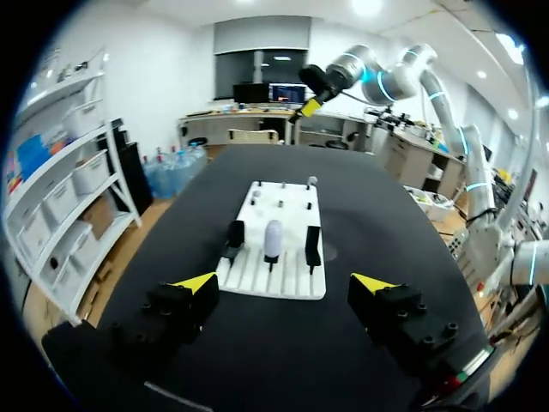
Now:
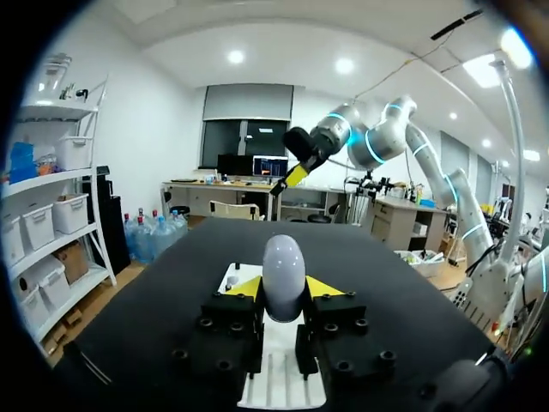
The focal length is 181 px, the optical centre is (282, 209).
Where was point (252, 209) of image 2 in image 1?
[271, 134]
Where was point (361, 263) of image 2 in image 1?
[368, 188]
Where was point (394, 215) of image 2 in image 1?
[410, 151]
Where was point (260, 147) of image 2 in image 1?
[277, 74]
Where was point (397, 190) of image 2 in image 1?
[416, 129]
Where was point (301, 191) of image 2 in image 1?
[319, 118]
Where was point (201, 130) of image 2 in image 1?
[213, 64]
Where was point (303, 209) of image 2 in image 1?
[321, 135]
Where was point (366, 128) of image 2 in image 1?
[380, 69]
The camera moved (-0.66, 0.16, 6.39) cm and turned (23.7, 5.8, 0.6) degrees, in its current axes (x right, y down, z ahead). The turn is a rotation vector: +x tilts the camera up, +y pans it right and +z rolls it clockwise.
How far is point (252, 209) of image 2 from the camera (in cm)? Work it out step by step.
Same point in image 1: (271, 134)
Lens distortion: small
Without the rotation = (271, 134) rotated by (-23.7, -5.8, -0.6) degrees = (253, 213)
Parallax in y = 213 − 209 = 4 px, too small to triangulate
Estimated depth ≈ 156.6 cm
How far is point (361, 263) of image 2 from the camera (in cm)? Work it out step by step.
Same point in image 1: (368, 188)
Lens distortion: too large to triangulate
Estimated depth ≈ 43.1 cm
